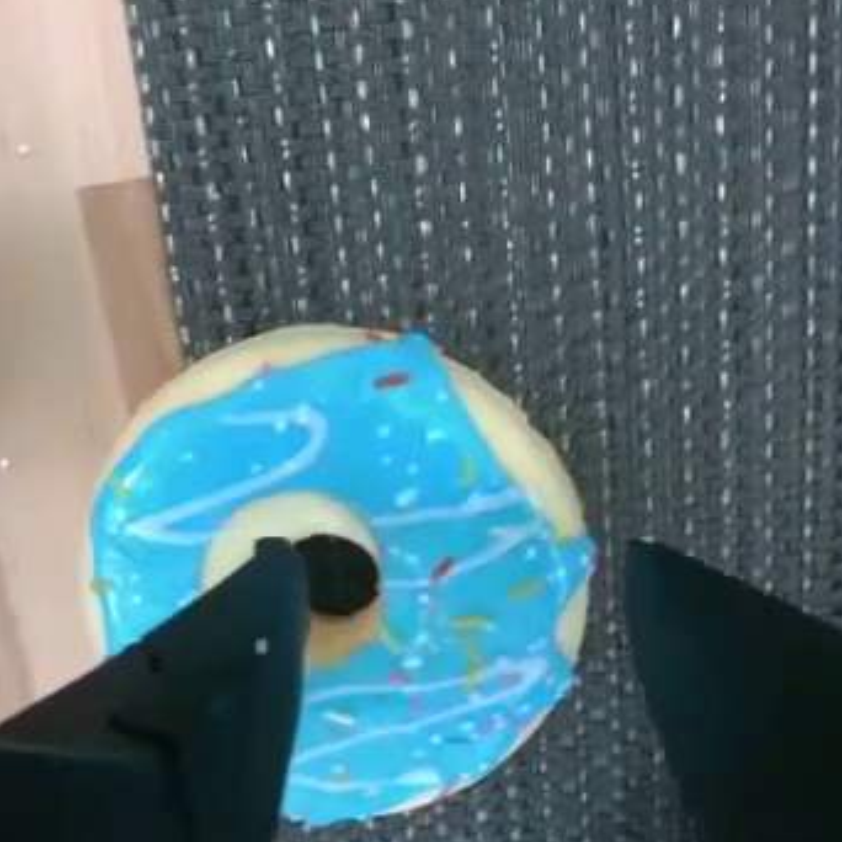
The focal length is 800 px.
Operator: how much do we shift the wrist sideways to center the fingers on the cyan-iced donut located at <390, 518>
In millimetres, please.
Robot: Left 11 millimetres.
